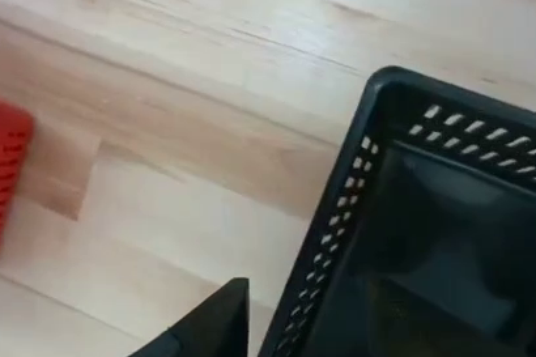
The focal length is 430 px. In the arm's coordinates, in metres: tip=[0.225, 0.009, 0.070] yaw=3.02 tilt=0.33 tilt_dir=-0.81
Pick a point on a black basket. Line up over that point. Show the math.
Black basket: at (472, 236)
Going straight down, the gripper lands at: (321, 270)
Error right in the image ≈ 0.054 m
Error up in the image ≈ 0.006 m
Image right, in the arm's axes = (cos(yaw), sin(yaw)) = (cos(3.02), sin(3.02)) = (-0.993, 0.121)
Image up, in the arm's axes = (-sin(yaw), cos(yaw)) = (-0.121, -0.993)
Move = error right × image right + error up × image up = 0.054 × (-0.993, 0.121) + 0.006 × (-0.121, -0.993) = (-0.054, 0.001) m
Goal = tip + move = (0.225, 0.009) + (-0.054, 0.001) = (0.171, 0.010) m
Distance to move = √((-0.054)² + 0.001²) = 0.054 m
Lined up already (within 0.02 m)? 0.054 ≥ 0.02, so no
